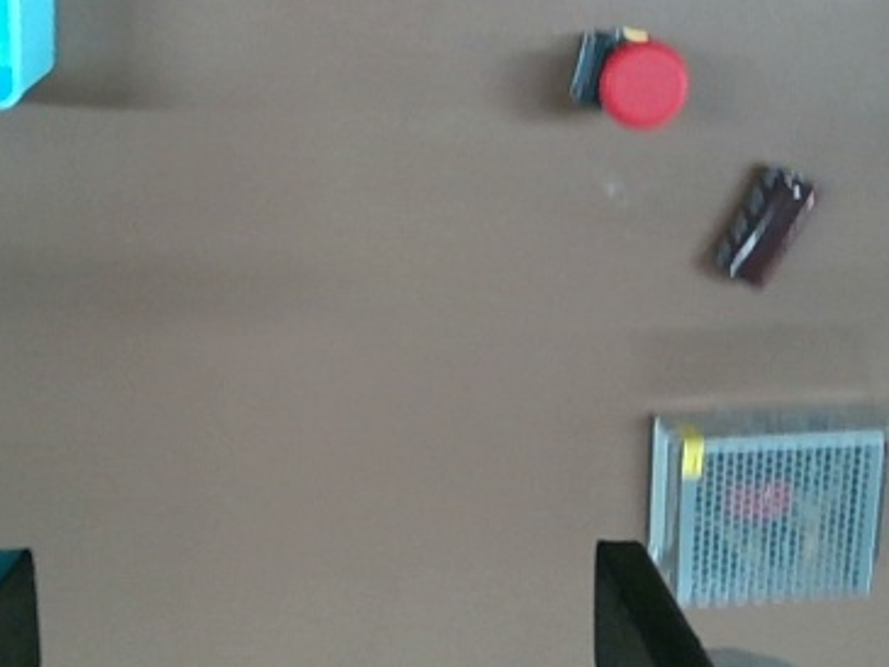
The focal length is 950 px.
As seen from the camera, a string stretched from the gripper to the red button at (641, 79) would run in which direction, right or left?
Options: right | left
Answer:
right
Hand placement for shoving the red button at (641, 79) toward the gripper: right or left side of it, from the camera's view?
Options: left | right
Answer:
right
